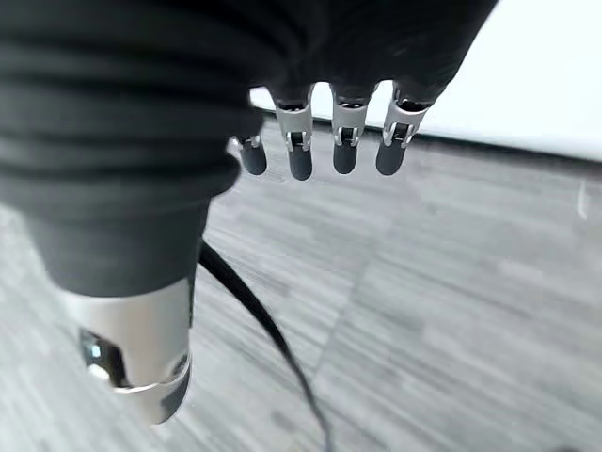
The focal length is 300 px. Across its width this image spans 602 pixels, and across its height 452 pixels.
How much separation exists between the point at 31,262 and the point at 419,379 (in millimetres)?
1469

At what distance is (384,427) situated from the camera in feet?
1.943

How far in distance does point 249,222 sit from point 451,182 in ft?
1.892

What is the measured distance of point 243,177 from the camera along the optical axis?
1050 mm

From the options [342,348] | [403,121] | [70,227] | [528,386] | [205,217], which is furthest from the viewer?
[342,348]

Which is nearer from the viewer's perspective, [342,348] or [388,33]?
[388,33]

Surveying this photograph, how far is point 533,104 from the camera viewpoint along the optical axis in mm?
619

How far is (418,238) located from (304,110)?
65.7cm

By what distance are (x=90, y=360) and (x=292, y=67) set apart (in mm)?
87

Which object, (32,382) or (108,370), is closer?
(108,370)

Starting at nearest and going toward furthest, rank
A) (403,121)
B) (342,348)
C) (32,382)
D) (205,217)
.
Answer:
(205,217) < (403,121) < (342,348) < (32,382)

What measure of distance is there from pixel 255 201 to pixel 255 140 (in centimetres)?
81.8

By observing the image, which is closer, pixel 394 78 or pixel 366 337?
pixel 394 78

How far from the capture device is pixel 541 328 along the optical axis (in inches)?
21.88

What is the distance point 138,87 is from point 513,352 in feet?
2.386

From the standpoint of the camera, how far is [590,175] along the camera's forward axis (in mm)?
619

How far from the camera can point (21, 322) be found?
3.544 feet

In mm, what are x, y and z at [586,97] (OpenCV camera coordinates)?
(580, -273, 559)

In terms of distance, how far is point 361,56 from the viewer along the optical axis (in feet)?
0.245

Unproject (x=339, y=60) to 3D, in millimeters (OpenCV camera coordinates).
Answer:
(13, -45, 76)

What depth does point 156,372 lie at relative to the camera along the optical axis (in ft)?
0.260

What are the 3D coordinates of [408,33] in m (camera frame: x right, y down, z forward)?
(0.029, -0.049, 0.071)

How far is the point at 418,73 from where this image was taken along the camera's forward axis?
0.269 feet
